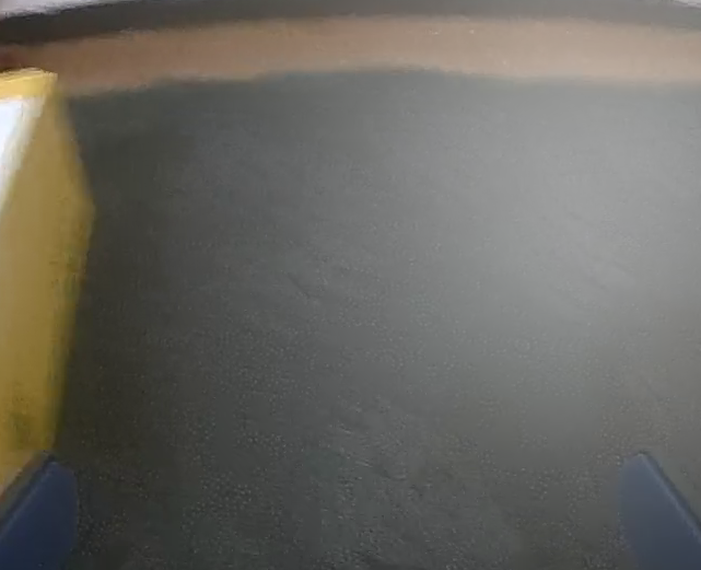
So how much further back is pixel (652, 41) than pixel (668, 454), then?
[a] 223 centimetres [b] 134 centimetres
b
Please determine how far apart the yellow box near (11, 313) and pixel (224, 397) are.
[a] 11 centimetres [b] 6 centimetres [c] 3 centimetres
a
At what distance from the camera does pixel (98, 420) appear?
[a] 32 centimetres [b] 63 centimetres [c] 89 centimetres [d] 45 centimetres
a
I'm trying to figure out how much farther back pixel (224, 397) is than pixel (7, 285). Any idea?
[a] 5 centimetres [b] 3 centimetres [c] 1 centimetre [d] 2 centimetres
a
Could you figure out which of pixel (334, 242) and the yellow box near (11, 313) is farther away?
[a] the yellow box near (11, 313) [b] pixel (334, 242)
b
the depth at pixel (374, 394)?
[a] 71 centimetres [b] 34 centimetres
b
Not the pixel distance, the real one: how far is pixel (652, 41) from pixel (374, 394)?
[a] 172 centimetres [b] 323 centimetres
a
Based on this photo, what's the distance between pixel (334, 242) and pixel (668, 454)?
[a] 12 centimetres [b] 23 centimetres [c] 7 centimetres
b
